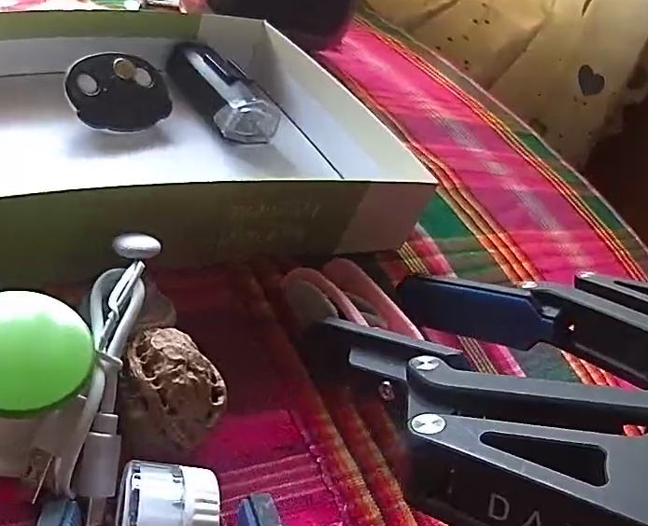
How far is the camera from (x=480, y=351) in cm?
21.6

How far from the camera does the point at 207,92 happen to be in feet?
0.81

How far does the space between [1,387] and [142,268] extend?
4.8 centimetres

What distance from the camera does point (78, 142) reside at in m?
0.21

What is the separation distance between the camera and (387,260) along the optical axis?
0.756 ft

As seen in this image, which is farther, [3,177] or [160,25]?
[160,25]

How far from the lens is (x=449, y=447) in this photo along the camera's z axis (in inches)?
3.86

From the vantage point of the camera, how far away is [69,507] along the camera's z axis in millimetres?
95

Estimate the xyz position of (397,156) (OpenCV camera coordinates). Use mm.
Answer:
(31, -43, 231)

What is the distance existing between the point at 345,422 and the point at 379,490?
23mm

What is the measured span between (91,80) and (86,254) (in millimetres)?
102

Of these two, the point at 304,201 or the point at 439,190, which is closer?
the point at 304,201

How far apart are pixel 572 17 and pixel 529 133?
445mm

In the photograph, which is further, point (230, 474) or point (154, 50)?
point (154, 50)

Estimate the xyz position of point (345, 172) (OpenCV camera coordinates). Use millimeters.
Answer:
(11, -40, 257)

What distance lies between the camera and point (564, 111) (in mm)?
883

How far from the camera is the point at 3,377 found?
0.10m

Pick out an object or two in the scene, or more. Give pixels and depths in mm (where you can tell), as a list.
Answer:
- coiled grey cable [106,375]
- small white ribbed cylinder [164,524]: 95 mm
- walnut [172,394]: 117 mm
- green-capped knob [18,352]: 104 mm
